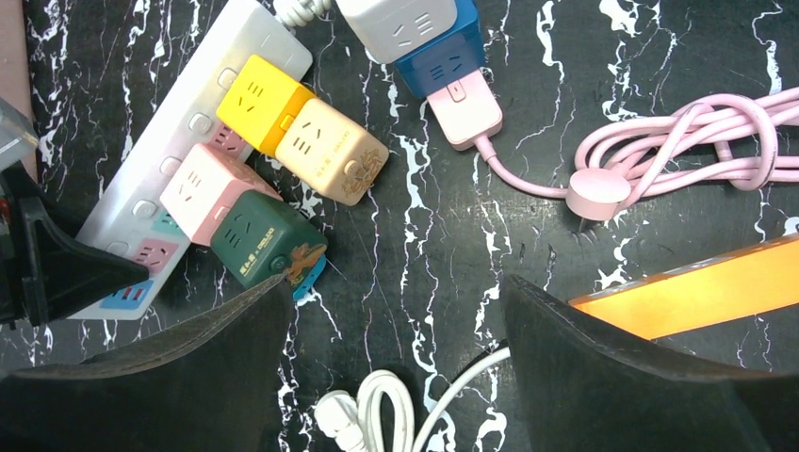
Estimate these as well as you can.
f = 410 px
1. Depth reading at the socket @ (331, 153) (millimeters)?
291 mm
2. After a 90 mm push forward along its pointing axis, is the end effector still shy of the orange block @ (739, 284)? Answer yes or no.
No
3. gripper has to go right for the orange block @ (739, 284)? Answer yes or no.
Yes
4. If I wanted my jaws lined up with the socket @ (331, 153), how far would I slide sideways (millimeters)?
45 mm left
